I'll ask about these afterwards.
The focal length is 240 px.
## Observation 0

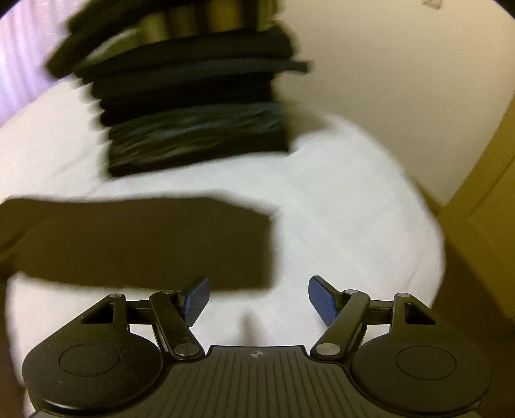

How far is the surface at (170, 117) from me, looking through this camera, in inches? Along the camera's viewing axis, the surface at (170, 117) is 14.4 in out.
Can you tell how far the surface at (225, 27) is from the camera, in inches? From where the picture was taken, the surface at (225, 27) is about 10.1 in away.
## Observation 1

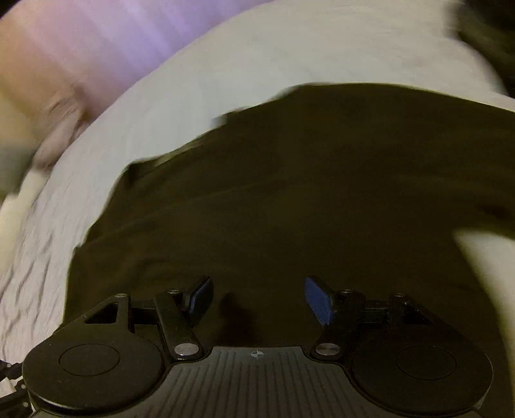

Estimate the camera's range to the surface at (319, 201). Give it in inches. The range from the camera to the surface at (319, 201) is 5.8 in.
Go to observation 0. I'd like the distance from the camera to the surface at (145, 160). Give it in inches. The camera sees the surface at (145, 160) at a depth of 14.9 in.
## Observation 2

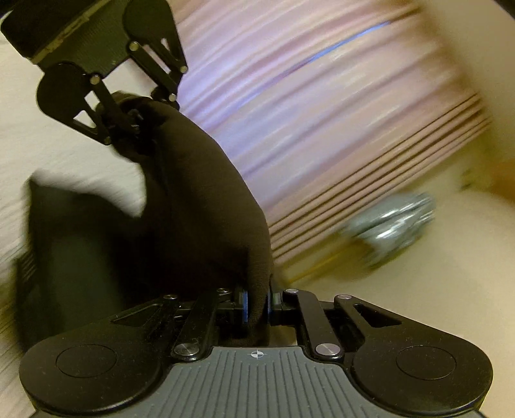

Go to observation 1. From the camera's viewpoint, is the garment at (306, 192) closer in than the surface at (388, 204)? nope
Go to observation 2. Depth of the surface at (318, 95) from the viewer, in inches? In camera coordinates, the surface at (318, 95) has a depth of 61.6 in.
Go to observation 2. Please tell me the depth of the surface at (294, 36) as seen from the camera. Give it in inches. The surface at (294, 36) is at a depth of 55.3 in.
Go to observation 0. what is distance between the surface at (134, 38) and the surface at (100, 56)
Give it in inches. Measured point to point, the surface at (134, 38) and the surface at (100, 56) are 2.3 in apart.
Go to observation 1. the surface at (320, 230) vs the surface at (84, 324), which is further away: Given the surface at (320, 230) and the surface at (84, 324), the farther one from the lens is the surface at (320, 230).
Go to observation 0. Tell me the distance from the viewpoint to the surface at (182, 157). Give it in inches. The depth at the surface at (182, 157) is 15.3 in.
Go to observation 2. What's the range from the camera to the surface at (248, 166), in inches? The distance from the camera to the surface at (248, 166) is 71.6 in.
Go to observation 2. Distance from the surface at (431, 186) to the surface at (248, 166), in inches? The distance from the surface at (248, 166) to the surface at (431, 186) is 64.8 in.
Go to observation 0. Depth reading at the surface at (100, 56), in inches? Looking through the camera, the surface at (100, 56) is about 9.0 in away.
